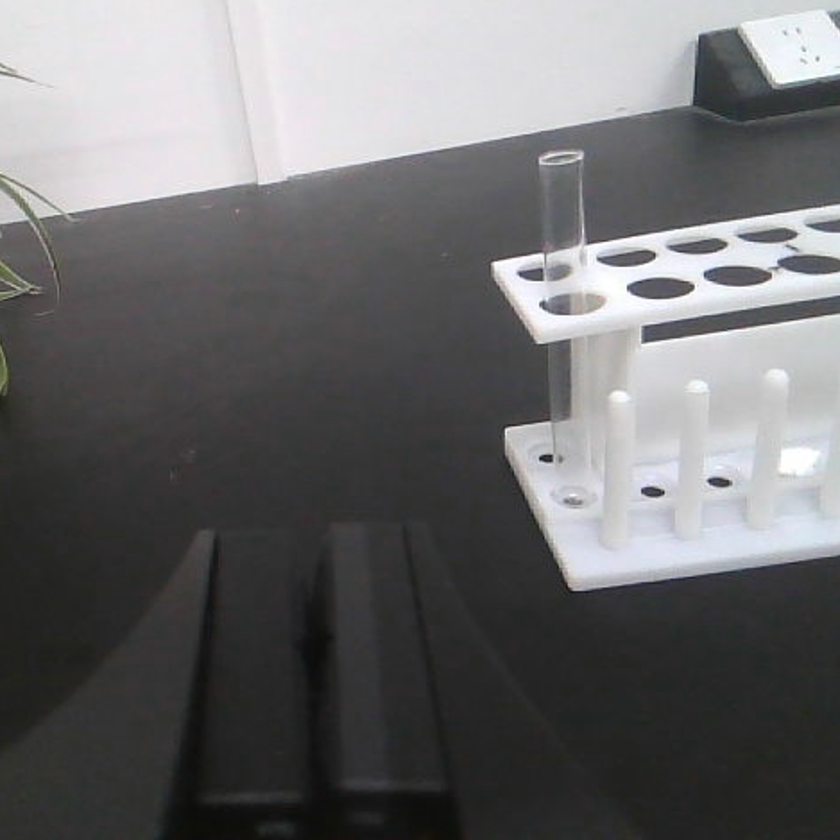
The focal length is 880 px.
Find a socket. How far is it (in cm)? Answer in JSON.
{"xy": [797, 47], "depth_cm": 82.8}
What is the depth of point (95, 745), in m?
0.07
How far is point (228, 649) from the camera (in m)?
0.09
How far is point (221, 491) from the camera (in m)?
0.42
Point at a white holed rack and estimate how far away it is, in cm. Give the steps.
Position in the image: (742, 446)
Opposite edges: (688, 227), (735, 568)
Span in pixels = sqrt((735 - 688)^2 + (568 - 227)^2) = 344 px
Actual span: about 13.9 cm
Distance from the camera = focal length * actual span / span in pixels = 880 * 13.9 / 344 = 35.6 cm
